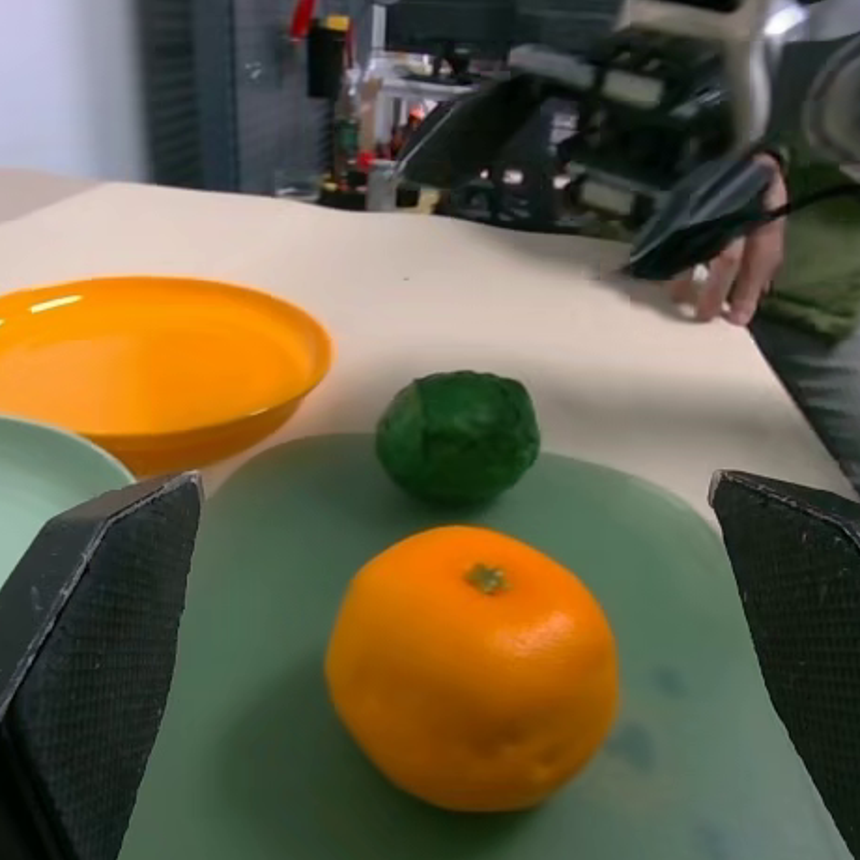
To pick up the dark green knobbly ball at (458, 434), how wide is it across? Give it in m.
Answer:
0.066 metres
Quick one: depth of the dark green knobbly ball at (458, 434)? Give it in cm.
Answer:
28.1 centimetres
